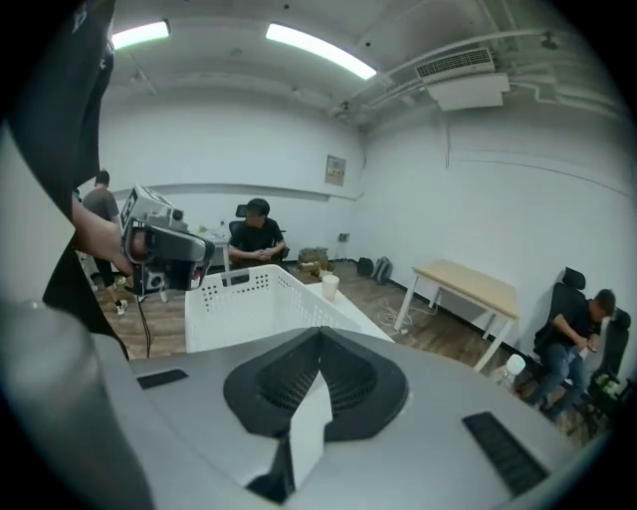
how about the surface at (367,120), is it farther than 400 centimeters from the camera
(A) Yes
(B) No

B

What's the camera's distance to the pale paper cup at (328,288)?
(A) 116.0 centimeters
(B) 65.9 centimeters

B

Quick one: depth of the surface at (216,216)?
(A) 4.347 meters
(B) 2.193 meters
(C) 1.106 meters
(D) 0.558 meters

B

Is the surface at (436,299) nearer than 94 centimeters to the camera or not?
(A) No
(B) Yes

A

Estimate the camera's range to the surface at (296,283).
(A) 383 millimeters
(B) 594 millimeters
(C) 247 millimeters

A

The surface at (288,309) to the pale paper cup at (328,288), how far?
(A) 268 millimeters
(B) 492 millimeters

A

